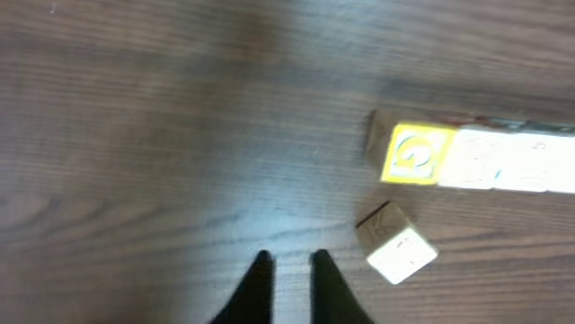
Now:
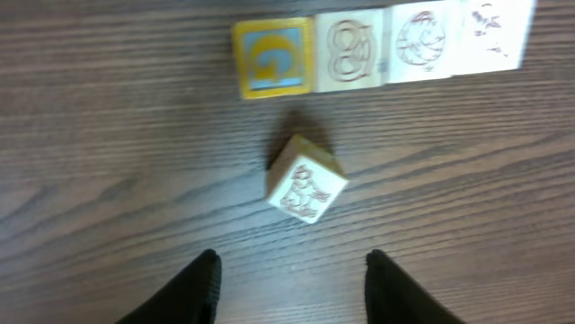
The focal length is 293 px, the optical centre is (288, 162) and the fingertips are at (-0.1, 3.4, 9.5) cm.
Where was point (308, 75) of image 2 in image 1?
[436, 171]
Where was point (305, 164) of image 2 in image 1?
[411, 236]
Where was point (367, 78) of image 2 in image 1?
[480, 182]
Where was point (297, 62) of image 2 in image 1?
[432, 160]
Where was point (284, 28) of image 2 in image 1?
[432, 134]
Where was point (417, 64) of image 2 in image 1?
[522, 178]
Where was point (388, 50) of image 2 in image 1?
[504, 165]
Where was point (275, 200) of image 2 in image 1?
[372, 258]
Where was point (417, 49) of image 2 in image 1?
[526, 168]
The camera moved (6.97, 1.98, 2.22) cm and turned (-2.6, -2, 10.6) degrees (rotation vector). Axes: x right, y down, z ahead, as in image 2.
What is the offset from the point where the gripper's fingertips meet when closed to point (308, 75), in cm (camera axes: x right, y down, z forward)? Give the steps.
Match in image 1: (436, 171)
Lens distortion: small
Corrected for the turn = (436, 171) rotated by (2.6, 2, -10.6) degrees = (447, 129)
Disparity in x = 447 - 308 = 139 px
Pixels from centre = 447 - 288 = 159 px
Depth = (focal length * move right - pixels from centre * move ahead) / disparity = (293 * 6.97 - 159 * 2.22) / 139 = (2042.21 - 352.98) / 139 = 1689.23 / 139 = 12.2 cm
Right of the camera = (x - centre x) * depth / focal length = (308 - 288) * 12.2 / 293 = 0.8 cm
Down from the camera = (y - centre y) * depth / focal length = (75 - 162) * 12.2 / 293 = -3.6 cm
From the fingertips = (right, down, depth) - fingertips = (0.8, -3.6, 12.2) - (-0.1, 3.4, 9.5) = (0.9, -7.0, 2.7) cm
Between the fingers? no
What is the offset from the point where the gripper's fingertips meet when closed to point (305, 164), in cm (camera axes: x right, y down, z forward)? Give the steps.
Match in image 1: (411, 236)
Lens distortion: small
Corrected for the turn = (411, 236) rotated by (2.6, 2, -10.6) degrees = (432, 198)
Disparity in x = 432 - 305 = 127 px
Pixels from centre = 432 - 288 = 144 px
Depth = (focal length * move right - pixels from centre * move ahead) / disparity = (293 * 6.97 - 144 * 2.22) / 127 = (2042.21 - 319.68) / 127 = 1722.53 / 127 = 13.6 cm
Right of the camera = (x - centre x) * depth / focal length = (305 - 288) * 13.6 / 293 = 0.8 cm
Down from the camera = (y - centre y) * depth / focal length = (164 - 162) * 13.6 / 293 = 0.1 cm
From the fingertips = (right, down, depth) - fingertips = (0.8, 0.1, 13.6) - (-0.1, 3.4, 9.5) = (0.9, -3.3, 4.1) cm
Between the fingers? no
